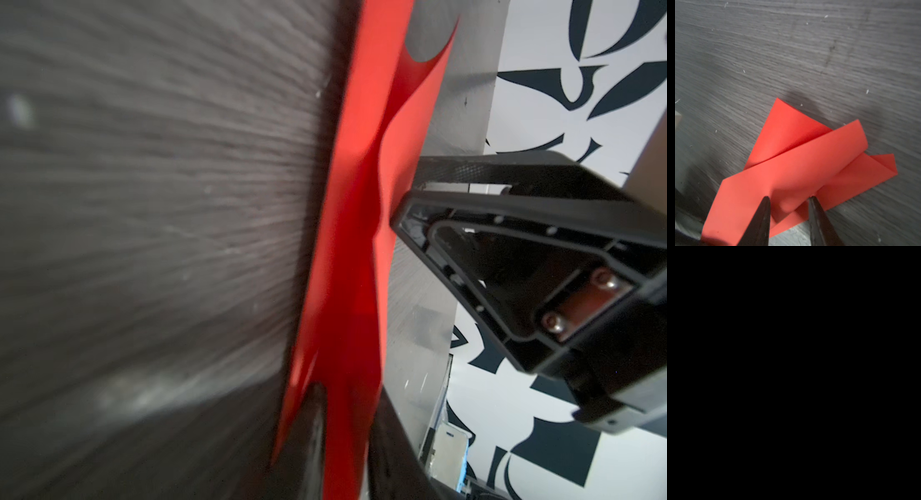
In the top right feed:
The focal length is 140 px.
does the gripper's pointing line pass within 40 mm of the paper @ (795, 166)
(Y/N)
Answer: Y
